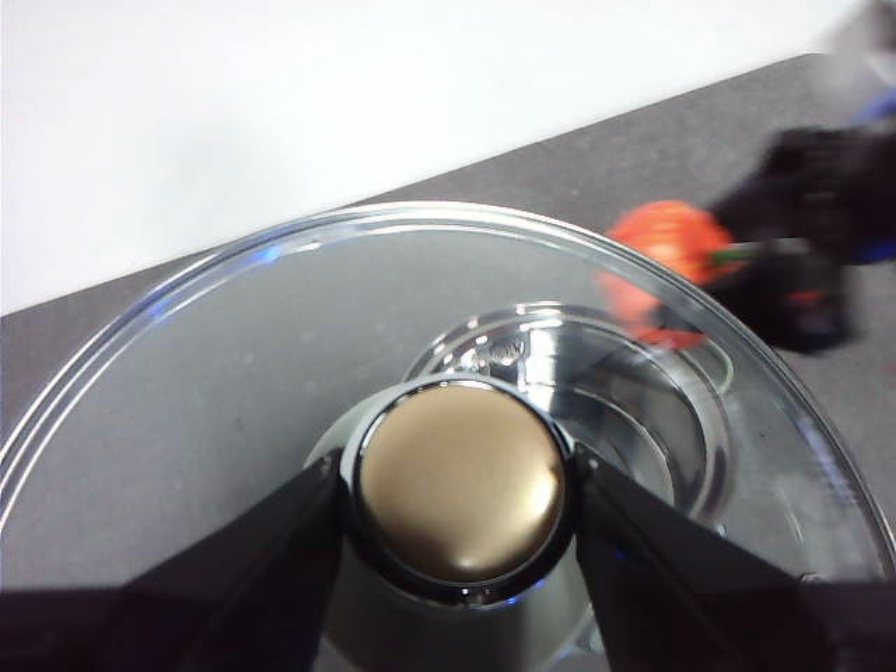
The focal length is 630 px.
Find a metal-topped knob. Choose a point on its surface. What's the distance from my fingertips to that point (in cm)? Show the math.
Where the fingertips would meet: pixel (457, 465), depth ≈ 13.3 cm
Metal-topped knob: pixel (462, 465), depth ≈ 11.1 cm
Ahead = object depth - fingertip depth = 11.1 - 13.3 = -2.2 cm
Right of the fingertips ≈ 0.1 cm
Down from the fingertips ≈ -0.4 cm
Distance = sqrt(ahead^2 + right^2 + down^2) = sqrt((-2.2)^2 + 0.1^2 + (-0.4)^2) = 2.2 cm
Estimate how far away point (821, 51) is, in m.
1.094
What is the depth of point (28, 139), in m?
0.625
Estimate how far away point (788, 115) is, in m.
0.971
